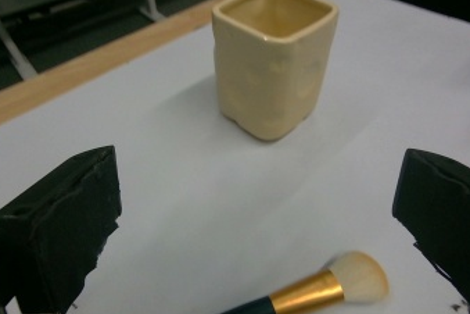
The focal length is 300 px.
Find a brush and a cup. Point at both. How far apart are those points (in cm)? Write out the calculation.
Brush: at (350, 281), depth ≈ 19.2 cm
Cup: at (275, 22), depth ≈ 28.8 cm
Gap across the image ≈ 20.8 cm
Depth gap = 28.8 − 19.2 = 9.6 cm
Straight-line distance = √(gap across the image² + depth gap²) = √(20.8² + 9.6²) = 22.9 cm
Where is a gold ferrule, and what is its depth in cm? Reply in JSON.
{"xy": [315, 292], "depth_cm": 19.1}
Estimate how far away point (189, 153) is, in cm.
29.1
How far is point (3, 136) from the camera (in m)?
0.312
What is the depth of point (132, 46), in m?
0.457
